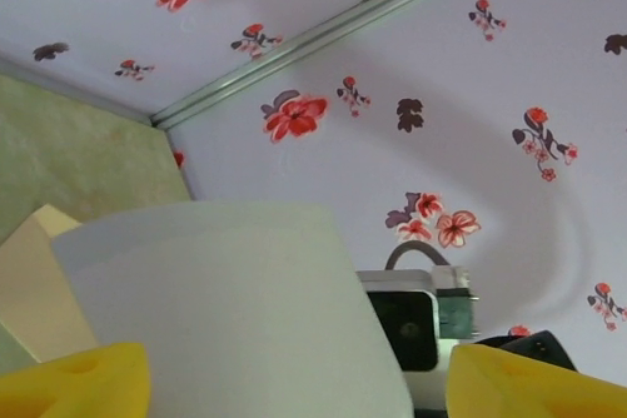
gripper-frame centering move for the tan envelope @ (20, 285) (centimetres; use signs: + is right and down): (-23.4, 20.4)
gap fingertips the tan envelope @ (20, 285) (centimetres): 39.5
